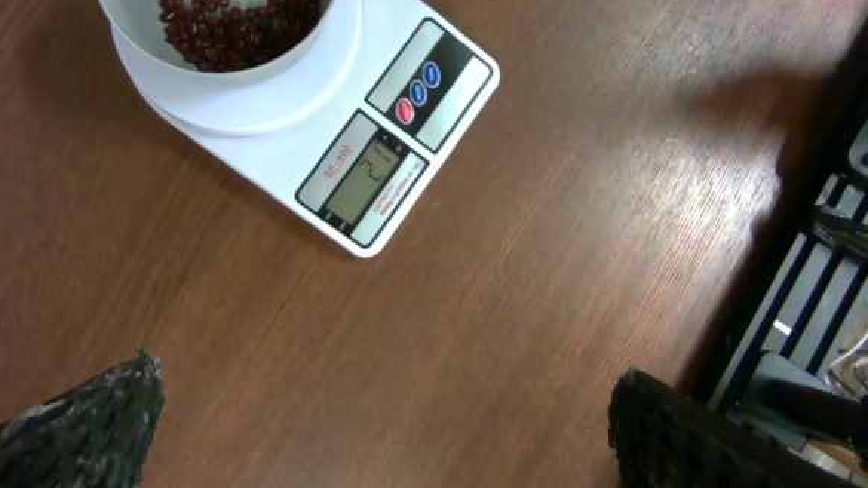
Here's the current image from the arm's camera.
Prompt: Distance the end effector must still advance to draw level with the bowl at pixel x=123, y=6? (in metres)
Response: about 0.190 metres

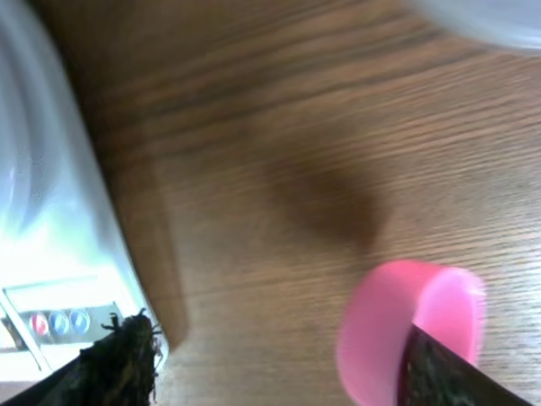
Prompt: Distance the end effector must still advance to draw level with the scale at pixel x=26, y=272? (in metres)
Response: about 0.076 metres

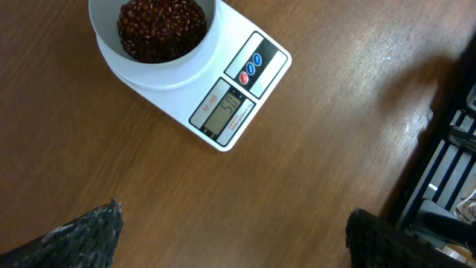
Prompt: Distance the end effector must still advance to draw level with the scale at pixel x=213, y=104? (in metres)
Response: about 0.210 metres

